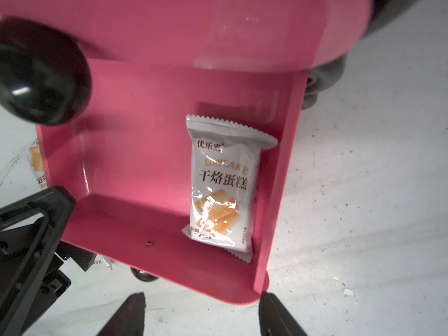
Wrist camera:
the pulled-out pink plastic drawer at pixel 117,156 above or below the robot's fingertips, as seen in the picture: Above.
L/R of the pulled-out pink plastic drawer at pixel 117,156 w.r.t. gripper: Left.
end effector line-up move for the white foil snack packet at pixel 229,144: Right: 15 mm, up: 52 mm.
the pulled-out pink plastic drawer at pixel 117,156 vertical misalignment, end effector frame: Up: 29 mm.
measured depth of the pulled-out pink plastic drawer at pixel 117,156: 180 mm.
